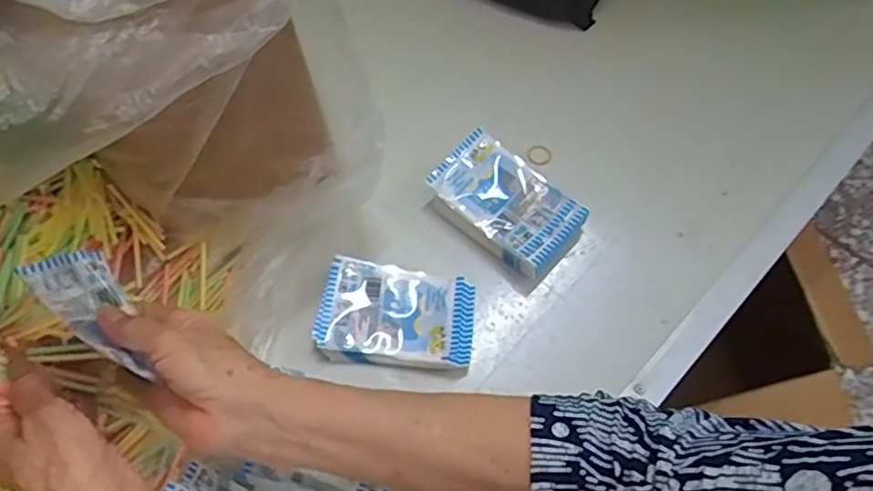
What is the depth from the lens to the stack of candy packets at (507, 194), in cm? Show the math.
Edge pixels: (444, 158), (568, 252)
Physical span across the line of sight ≈ 12.6 cm
Span in the image = √((568 - 444)² + (252 - 158)²) = 156 px
Focal length ≈ 650 px
Depth = focal length · physical span / span in the image = 650 · 12.6 / 156 = 52.5 cm
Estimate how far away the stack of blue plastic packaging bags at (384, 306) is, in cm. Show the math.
Edge pixels: (318, 309), (474, 322)
Physical span across the line of sight ≈ 12.0 cm
Span in the image = √((474 - 318)² + (322 - 309)²) = 157 px
Depth = focal length · physical span / span in the image = 650 · 12.0 / 157 = 49.7 cm
